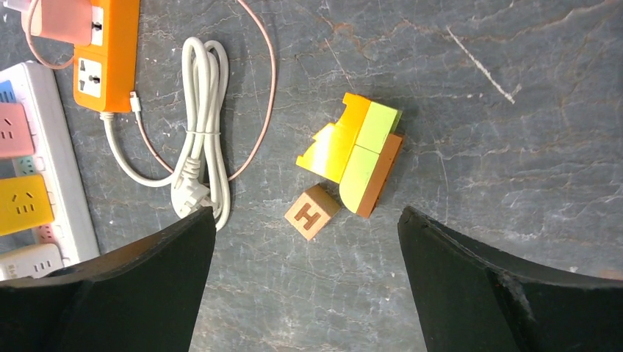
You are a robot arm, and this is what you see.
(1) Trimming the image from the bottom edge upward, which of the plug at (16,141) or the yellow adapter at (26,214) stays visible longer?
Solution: The plug.
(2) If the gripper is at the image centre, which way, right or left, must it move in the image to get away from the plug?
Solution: Right.
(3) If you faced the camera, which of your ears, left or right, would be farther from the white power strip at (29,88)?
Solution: Left.
